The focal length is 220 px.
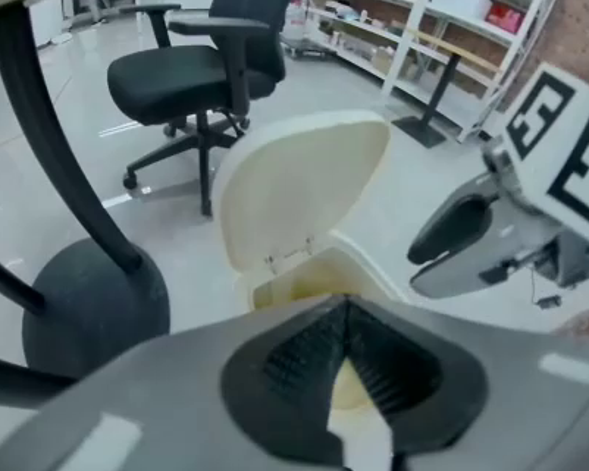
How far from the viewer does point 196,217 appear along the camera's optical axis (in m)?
0.79

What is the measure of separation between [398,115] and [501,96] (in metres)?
1.12

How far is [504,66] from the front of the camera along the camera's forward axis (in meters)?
0.83

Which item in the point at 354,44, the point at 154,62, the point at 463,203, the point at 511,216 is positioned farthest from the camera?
the point at 354,44

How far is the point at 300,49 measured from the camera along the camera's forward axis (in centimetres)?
186.9

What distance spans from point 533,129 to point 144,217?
38.06 inches

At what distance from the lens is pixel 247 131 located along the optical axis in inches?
43.41

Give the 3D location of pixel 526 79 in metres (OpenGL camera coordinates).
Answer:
(2.064, 1.318, -0.976)

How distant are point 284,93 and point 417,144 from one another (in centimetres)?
106.0

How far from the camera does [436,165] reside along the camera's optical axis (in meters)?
1.19

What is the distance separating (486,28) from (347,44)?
2.03m

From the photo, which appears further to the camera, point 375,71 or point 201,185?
point 375,71

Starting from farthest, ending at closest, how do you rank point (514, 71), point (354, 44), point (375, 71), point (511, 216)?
point (354, 44) → point (375, 71) → point (514, 71) → point (511, 216)

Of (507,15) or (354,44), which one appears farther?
(354,44)

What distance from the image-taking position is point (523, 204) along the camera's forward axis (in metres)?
0.09

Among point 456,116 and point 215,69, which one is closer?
point 215,69

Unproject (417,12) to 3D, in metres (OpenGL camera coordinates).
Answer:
(0.993, 1.896, -1.087)

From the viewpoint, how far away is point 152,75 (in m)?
0.47

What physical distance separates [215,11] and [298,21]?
87.57 inches

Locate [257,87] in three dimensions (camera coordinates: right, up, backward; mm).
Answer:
(-130, 446, -588)

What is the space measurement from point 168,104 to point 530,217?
0.66 m

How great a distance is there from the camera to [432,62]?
1628mm

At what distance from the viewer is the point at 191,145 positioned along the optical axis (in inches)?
31.96
